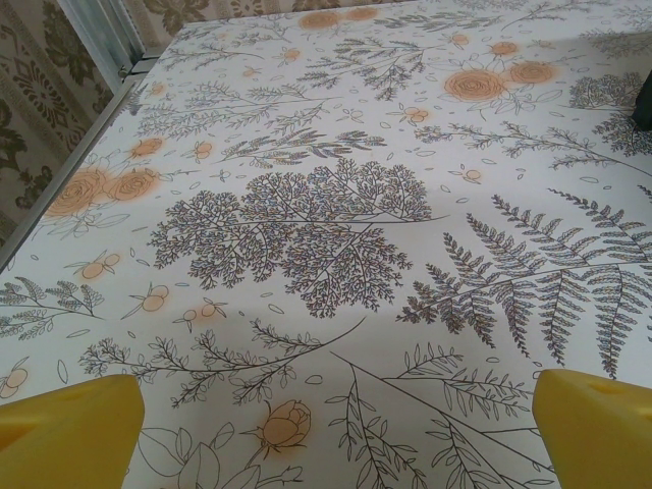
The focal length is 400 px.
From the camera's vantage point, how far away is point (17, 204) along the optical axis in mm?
322

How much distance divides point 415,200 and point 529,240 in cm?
6.0

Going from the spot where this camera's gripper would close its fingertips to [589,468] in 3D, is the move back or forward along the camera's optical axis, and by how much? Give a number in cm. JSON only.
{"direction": "back", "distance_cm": 1.9}

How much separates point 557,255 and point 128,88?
394mm

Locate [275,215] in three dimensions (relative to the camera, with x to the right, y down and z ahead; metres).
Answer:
(-0.030, -0.017, 0.223)

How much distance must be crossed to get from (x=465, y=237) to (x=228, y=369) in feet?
0.417

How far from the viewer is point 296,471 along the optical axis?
0.465 feet

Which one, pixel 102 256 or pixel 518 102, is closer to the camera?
pixel 102 256

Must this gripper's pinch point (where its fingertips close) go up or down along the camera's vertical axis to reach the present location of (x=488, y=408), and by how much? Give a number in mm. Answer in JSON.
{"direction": "down", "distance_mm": 26}

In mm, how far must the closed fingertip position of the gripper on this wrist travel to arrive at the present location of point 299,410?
70

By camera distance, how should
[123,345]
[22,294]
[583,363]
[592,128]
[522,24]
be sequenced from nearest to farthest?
[583,363] < [123,345] < [22,294] < [592,128] < [522,24]

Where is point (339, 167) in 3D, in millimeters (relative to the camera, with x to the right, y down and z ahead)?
(6, -47, 241)

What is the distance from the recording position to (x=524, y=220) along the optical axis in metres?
0.198

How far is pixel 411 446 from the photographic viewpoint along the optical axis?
142 mm

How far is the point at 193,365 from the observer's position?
0.173 metres

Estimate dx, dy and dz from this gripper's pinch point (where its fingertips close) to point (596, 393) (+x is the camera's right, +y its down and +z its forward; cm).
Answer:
(5.0, -0.6, -1.8)

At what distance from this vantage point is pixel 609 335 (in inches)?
6.17

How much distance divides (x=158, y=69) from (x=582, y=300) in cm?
37.3

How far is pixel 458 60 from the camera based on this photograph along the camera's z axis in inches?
11.82

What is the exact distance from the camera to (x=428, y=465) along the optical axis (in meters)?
0.138

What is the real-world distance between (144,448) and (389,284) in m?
0.122

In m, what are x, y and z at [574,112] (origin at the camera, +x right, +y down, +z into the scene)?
(0.152, -0.083, 0.245)

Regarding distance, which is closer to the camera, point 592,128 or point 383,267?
point 383,267

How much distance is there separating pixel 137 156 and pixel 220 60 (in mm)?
133

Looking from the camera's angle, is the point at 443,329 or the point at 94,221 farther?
the point at 94,221

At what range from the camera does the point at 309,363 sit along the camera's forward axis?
16.7 cm

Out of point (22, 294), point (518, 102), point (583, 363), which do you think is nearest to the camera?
point (583, 363)
